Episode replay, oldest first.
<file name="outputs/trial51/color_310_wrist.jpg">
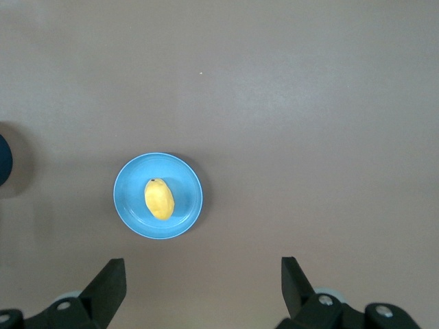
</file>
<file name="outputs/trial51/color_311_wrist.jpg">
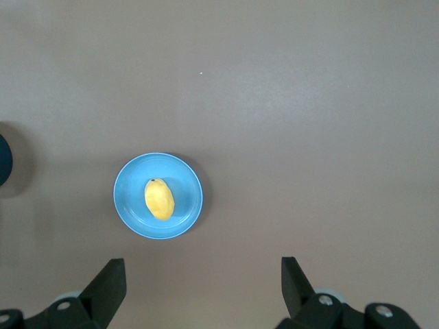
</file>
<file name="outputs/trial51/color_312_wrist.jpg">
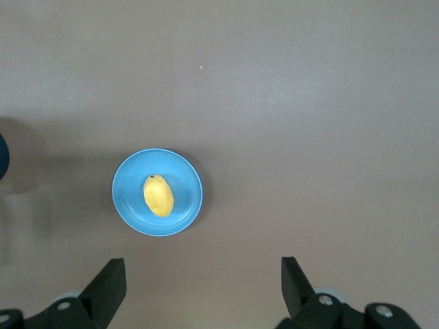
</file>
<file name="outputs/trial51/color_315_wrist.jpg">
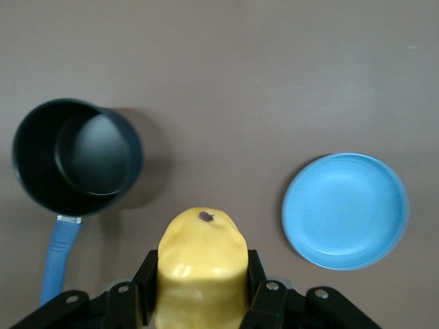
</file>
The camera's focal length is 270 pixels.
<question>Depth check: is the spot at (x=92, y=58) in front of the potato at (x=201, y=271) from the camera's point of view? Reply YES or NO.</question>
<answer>NO</answer>
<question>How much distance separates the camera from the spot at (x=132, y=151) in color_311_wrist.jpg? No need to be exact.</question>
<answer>59 cm</answer>
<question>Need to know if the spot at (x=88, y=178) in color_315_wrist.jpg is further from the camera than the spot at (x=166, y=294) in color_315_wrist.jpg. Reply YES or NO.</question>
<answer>YES</answer>
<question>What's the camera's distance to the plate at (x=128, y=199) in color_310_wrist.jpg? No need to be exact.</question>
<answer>60 cm</answer>
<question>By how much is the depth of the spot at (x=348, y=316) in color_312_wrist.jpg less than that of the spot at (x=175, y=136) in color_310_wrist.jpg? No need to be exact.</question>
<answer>48 cm</answer>
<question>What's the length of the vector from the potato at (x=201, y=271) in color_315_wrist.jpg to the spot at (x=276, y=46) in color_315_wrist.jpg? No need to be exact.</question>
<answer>40 cm</answer>
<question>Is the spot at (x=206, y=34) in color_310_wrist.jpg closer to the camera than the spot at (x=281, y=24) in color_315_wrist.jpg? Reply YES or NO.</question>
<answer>NO</answer>
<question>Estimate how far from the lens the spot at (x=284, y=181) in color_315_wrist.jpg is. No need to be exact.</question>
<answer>45 cm</answer>
